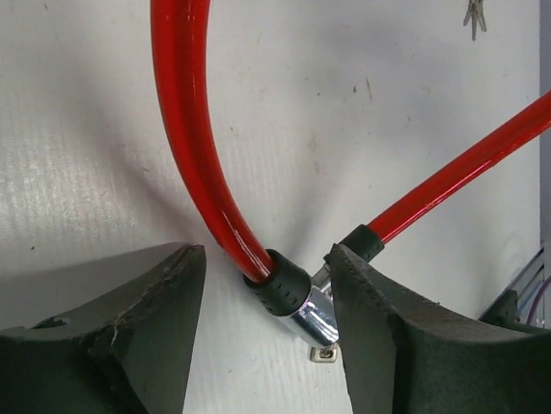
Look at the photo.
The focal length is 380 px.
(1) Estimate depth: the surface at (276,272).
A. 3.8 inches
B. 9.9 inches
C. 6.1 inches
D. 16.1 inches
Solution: C
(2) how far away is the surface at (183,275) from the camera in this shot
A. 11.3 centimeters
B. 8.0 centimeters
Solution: A
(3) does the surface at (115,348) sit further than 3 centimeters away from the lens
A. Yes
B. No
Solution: A
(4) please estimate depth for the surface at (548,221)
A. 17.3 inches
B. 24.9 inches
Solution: B
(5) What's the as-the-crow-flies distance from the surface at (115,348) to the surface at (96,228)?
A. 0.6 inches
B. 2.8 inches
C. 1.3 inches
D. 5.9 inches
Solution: B
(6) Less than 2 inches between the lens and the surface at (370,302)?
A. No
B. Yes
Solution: A
